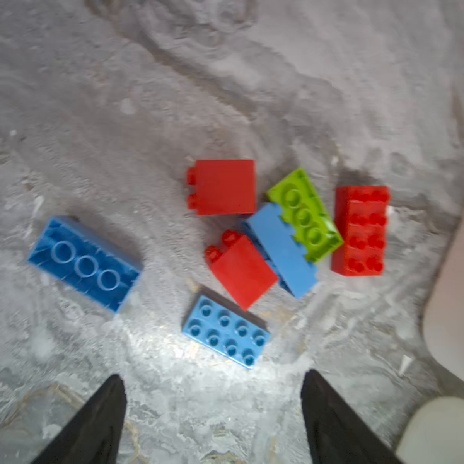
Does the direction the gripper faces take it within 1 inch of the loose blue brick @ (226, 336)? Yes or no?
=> No
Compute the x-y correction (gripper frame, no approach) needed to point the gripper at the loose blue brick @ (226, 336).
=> Shift 12 millimetres right and 62 millimetres down.
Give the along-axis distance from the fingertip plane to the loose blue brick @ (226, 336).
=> The loose blue brick @ (226, 336): 85 millimetres.
